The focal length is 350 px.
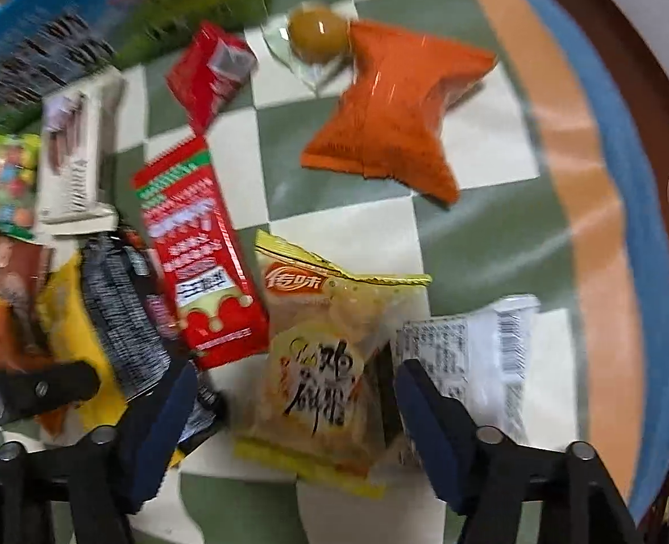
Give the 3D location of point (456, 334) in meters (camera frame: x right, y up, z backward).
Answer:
(0.055, -0.027, -0.149)

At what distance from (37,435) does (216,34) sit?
35.6 centimetres

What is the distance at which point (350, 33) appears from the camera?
0.546 feet

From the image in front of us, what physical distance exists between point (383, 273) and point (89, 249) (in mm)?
188

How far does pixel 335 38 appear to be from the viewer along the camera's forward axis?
172mm

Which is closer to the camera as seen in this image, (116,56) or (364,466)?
(364,466)

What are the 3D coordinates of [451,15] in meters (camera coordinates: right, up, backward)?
(0.081, 0.164, -0.174)

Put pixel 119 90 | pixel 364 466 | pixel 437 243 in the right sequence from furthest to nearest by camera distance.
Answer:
pixel 119 90, pixel 437 243, pixel 364 466

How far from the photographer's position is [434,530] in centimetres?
14.3

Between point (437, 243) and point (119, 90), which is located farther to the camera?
point (119, 90)

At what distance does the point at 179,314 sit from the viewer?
19.5 cm

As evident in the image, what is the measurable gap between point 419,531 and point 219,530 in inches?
4.80

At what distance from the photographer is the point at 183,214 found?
0.194 metres

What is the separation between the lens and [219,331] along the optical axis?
7.55 inches

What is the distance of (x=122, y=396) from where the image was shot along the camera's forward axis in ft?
0.555

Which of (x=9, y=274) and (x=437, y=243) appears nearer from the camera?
(x=437, y=243)

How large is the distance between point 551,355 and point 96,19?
327 mm

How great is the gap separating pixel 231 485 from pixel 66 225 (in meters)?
0.205

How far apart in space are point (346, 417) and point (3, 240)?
31.2cm

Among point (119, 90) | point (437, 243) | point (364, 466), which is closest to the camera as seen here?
point (364, 466)

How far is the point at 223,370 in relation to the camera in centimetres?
19.1

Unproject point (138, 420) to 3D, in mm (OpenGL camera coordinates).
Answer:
(-49, -39, -74)

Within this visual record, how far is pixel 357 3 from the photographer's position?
0.613ft
